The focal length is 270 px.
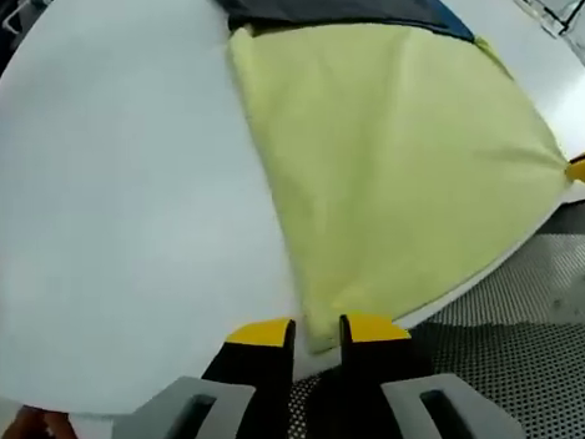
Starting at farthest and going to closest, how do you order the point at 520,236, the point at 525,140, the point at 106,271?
the point at 525,140, the point at 520,236, the point at 106,271

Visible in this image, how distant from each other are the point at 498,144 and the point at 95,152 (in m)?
0.334

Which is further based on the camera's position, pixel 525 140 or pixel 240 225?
pixel 525 140

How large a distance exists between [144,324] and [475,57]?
42.3 centimetres

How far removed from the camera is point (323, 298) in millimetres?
133

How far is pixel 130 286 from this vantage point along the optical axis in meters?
0.126

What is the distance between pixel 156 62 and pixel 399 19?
0.267 m

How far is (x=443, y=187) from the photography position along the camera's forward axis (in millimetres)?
160

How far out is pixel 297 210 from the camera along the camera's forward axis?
5.76 inches

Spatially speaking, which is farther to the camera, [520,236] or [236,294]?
[520,236]

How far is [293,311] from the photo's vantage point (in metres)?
0.131

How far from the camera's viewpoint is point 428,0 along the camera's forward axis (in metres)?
0.258

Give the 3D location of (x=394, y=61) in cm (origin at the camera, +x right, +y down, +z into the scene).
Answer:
(9.0, -14.2, 19.5)

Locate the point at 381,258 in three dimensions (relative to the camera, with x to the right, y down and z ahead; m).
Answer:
(0.049, 0.023, 0.141)

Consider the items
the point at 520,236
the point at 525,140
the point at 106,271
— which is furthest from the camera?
the point at 525,140

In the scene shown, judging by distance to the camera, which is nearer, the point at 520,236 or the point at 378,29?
the point at 520,236

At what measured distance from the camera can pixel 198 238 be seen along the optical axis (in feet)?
0.451

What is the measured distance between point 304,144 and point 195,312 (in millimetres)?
116

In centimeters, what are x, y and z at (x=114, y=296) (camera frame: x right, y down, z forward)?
(-10.3, 4.6, 12.3)

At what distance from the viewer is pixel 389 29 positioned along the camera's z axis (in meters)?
0.216

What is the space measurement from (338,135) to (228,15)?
0.180 m

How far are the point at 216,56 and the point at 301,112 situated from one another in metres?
0.093

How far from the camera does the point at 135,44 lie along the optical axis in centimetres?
18.1
